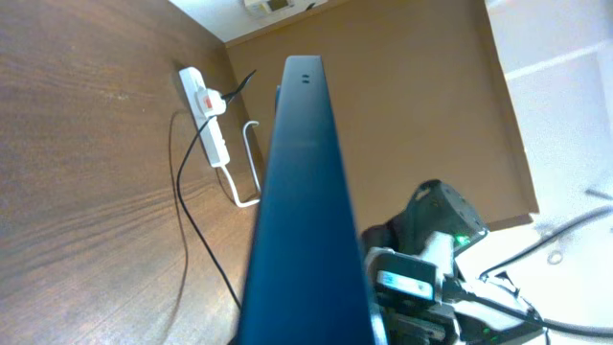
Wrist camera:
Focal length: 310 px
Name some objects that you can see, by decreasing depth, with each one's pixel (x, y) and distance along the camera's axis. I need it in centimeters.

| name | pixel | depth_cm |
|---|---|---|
| brown board | [418, 90] | 98.7 |
| white power strip | [192, 80] | 62.0 |

